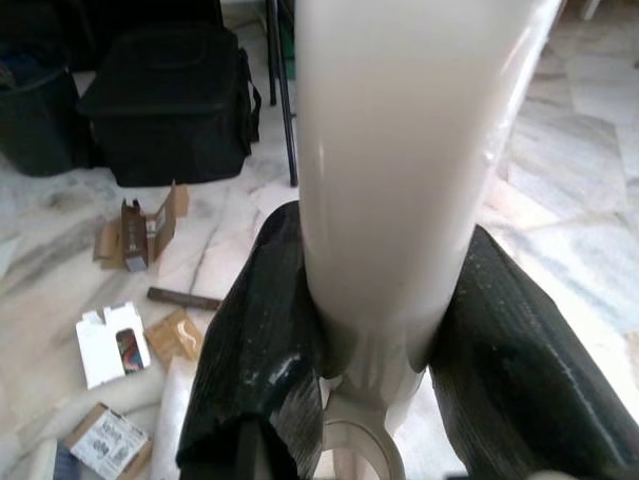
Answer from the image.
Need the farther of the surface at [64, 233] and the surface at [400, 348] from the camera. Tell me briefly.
The surface at [64, 233] is the more distant one.
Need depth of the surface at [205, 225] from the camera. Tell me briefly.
107.9 centimeters or so.
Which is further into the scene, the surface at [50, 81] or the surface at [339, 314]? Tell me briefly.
The farther one is the surface at [50, 81].
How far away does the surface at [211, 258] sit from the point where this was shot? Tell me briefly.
About 100.9 centimeters.
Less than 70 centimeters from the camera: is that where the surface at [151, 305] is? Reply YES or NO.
NO
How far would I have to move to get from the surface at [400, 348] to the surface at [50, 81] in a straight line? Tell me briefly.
Roughly 122.6 centimeters in a straight line.
